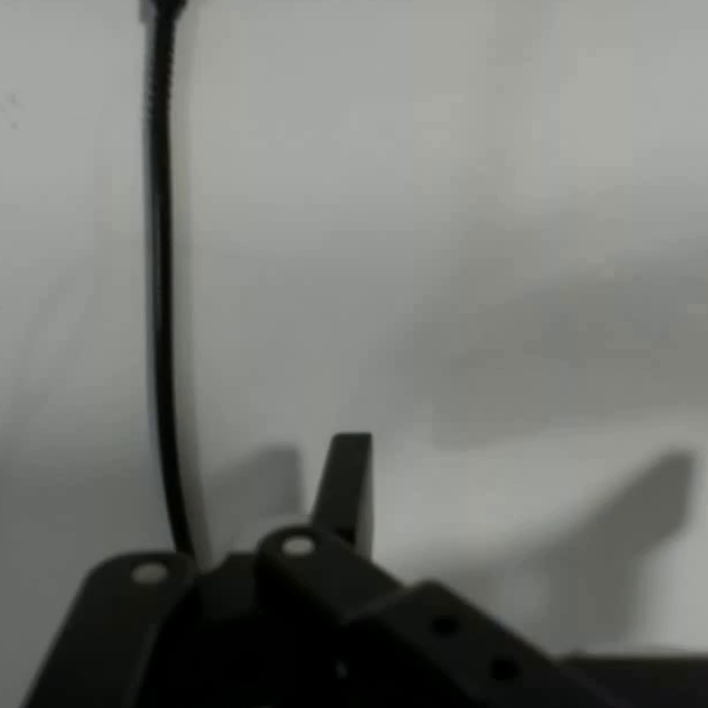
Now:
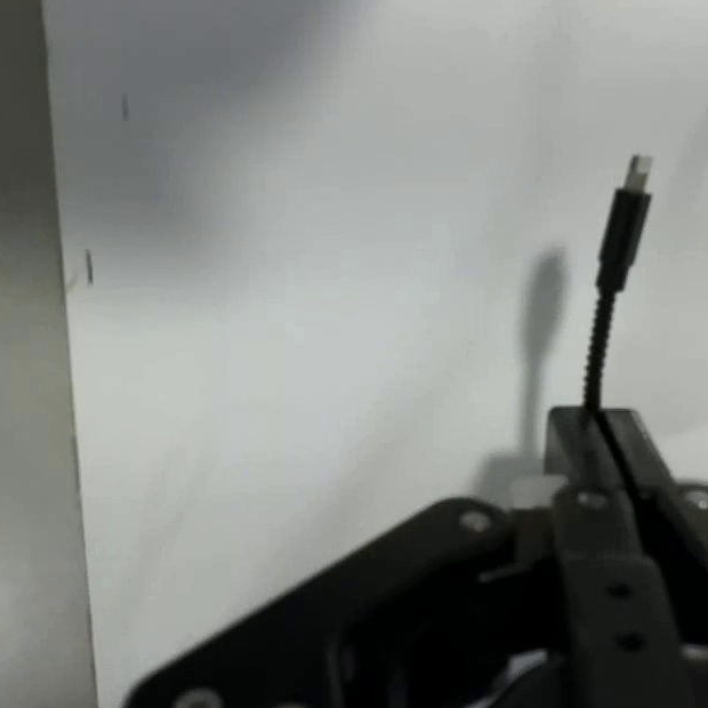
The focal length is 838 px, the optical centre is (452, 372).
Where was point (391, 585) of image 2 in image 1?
on the gripper
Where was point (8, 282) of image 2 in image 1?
out of view
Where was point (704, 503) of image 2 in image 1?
on the gripper
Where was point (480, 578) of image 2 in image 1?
on the gripper
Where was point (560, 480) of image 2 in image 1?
on the gripper
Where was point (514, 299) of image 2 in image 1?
out of view
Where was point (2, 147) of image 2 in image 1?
out of view
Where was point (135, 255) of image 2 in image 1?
out of view
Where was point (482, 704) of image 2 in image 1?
on the gripper
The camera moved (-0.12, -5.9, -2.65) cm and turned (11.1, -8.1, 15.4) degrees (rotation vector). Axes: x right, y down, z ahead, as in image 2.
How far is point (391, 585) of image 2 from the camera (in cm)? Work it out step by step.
Match in image 1: it moves with the camera, so can't triangulate
Depth ≈ 10.5 cm
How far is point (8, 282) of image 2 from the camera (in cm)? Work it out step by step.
Match in image 1: out of view, so can't triangulate
Depth ≈ 19.2 cm
